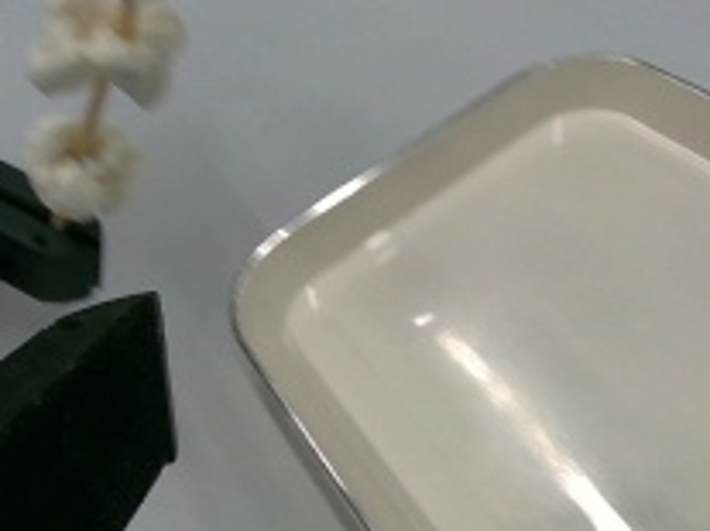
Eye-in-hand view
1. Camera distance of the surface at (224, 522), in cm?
19.1
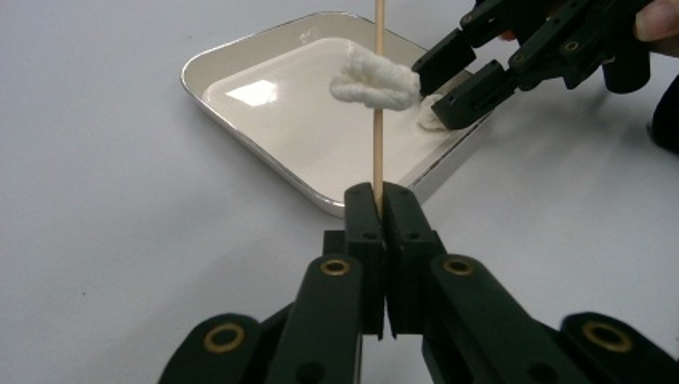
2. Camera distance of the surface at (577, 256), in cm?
16.9
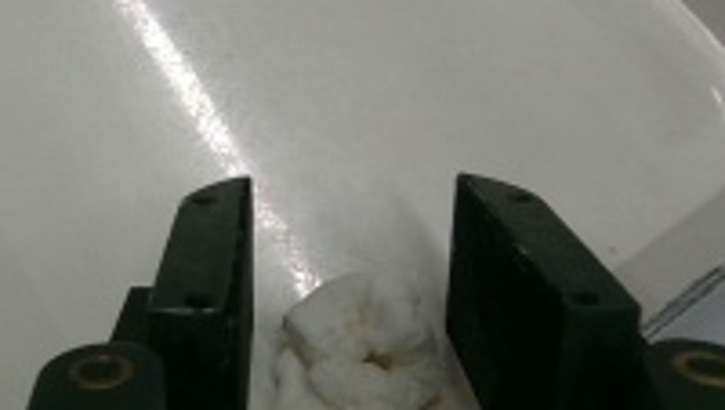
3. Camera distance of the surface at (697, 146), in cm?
13.1
